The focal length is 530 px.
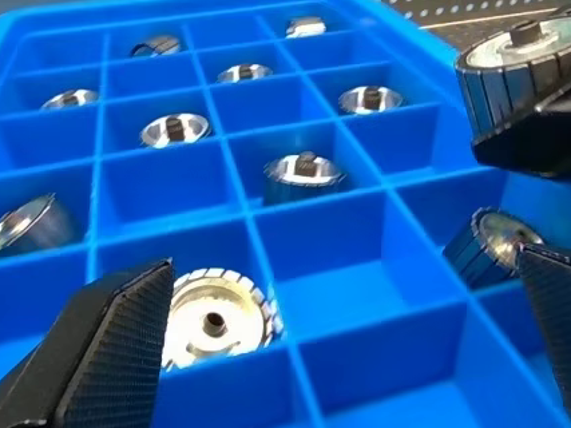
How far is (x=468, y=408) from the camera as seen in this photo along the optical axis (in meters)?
0.16

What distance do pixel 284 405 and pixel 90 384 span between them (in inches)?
3.71

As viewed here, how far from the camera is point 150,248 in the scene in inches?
7.06

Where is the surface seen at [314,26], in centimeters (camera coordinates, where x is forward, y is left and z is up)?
(34.2, -1.9, 12.3)

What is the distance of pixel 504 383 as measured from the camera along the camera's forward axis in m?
0.14

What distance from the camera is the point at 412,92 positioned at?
0.870ft

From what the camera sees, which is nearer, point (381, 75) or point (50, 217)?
point (50, 217)

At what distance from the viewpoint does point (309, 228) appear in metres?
0.19

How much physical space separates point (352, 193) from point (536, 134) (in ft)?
0.30

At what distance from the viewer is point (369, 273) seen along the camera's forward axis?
8.12 inches

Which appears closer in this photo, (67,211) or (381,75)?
(67,211)

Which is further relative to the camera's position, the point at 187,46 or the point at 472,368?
the point at 187,46

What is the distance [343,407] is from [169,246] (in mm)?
76

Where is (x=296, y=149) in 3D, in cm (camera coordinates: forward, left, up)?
(23.7, -0.5, 2.9)

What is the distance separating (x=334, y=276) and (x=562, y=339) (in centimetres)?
12.1

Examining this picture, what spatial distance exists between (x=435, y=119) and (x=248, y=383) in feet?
0.52

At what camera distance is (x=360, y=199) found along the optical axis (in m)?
0.19

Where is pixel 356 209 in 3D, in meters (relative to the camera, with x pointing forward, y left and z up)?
(0.193, -0.026, 0.002)

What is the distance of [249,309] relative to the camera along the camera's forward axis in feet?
0.53

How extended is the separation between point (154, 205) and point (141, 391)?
0.15m

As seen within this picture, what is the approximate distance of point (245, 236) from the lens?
18.6 centimetres

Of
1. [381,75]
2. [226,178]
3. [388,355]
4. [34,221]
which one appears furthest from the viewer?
[381,75]

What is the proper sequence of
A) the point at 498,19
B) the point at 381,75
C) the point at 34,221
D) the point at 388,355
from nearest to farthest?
1. the point at 388,355
2. the point at 34,221
3. the point at 381,75
4. the point at 498,19
